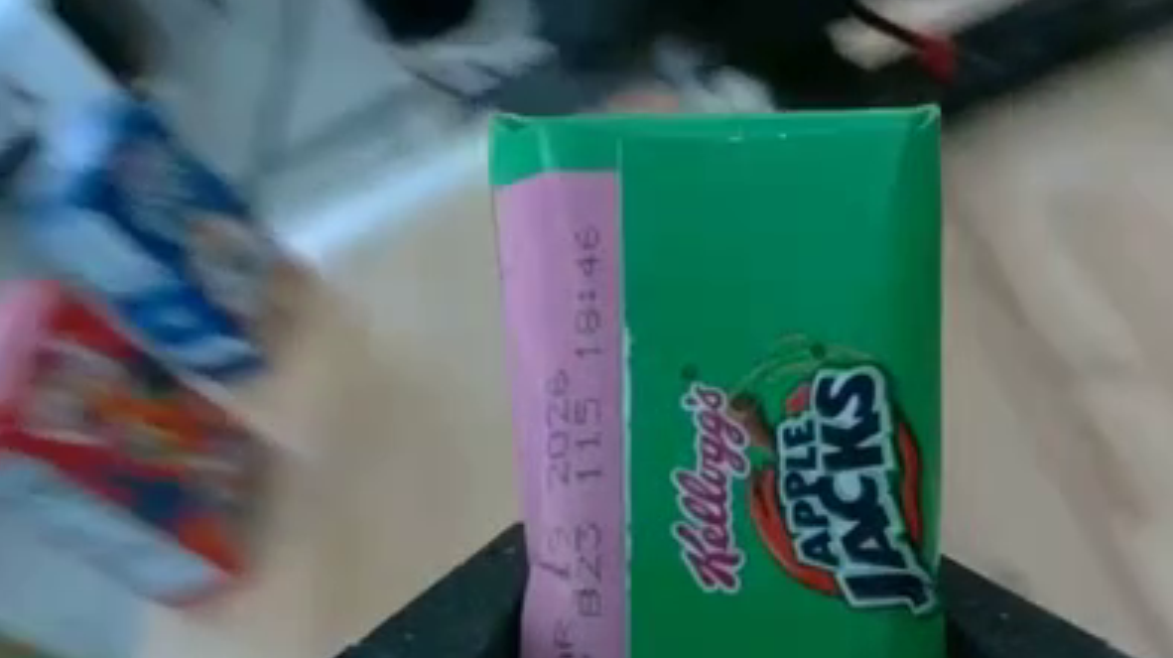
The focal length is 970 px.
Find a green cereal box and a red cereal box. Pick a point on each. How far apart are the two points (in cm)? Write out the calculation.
Green cereal box: pixel (716, 239), depth ≈ 8.1 cm
Red cereal box: pixel (55, 418), depth ≈ 33.2 cm
Offset across the image ≈ 20.4 cm
Depth offset = 33.2 − 8.1 = 25.1 cm
Total distance = √(offset across the image² + depth offset²) = √(20.4² + 25.1²) = 32.3 cm
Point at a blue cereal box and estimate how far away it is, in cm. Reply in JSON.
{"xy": [147, 227], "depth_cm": 41.9}
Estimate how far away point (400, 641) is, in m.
0.074
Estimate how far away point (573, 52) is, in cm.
22.7
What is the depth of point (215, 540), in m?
0.383
